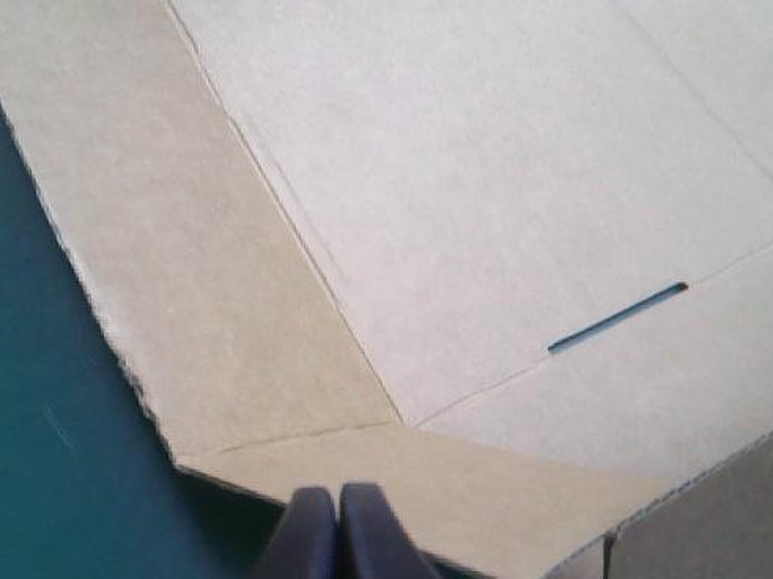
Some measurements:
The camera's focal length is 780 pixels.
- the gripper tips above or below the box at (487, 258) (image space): below
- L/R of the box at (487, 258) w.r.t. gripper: right
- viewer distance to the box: 11 in
